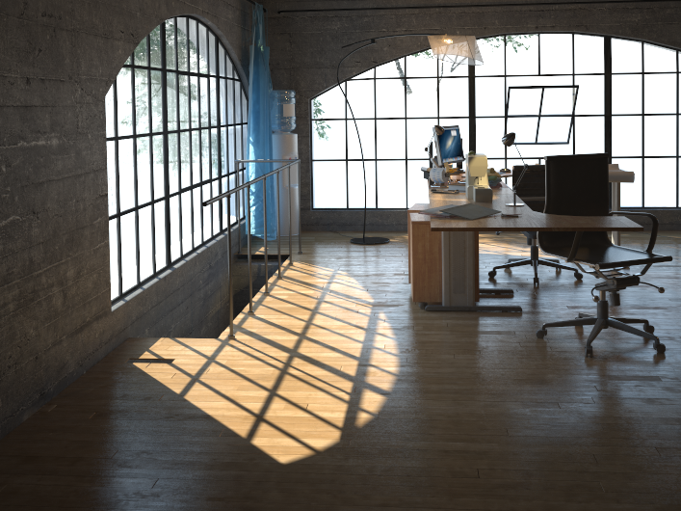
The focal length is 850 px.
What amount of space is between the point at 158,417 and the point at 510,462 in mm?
1480

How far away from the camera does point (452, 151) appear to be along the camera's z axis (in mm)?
6928

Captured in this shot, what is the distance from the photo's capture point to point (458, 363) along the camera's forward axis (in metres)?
4.40

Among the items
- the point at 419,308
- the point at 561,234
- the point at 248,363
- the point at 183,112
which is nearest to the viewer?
the point at 248,363

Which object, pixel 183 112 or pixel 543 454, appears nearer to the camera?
pixel 543 454

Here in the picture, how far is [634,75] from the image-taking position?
18.9 meters

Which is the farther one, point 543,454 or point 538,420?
point 538,420

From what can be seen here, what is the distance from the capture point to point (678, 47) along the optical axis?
8.25 meters

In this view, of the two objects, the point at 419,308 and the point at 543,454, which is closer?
the point at 543,454

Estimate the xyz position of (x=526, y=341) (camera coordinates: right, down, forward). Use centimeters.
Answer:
(102, 46, 477)

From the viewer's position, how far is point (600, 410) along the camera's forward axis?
3742 mm

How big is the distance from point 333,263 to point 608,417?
3702 mm

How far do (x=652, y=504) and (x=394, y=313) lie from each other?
2653 millimetres

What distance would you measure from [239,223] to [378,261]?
4.36ft

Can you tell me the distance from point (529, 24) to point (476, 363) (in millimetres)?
5003

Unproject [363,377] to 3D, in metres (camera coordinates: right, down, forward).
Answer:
(0.11, 0.58, 4.22)

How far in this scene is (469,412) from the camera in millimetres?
3743

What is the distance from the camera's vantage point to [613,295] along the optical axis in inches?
182

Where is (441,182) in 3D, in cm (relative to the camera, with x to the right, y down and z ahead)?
(69, -50, 583)

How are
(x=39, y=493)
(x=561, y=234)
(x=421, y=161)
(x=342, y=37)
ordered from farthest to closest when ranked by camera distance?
(x=421, y=161), (x=342, y=37), (x=561, y=234), (x=39, y=493)

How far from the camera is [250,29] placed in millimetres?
8257

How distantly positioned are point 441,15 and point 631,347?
15.7 ft

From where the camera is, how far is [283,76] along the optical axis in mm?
8669
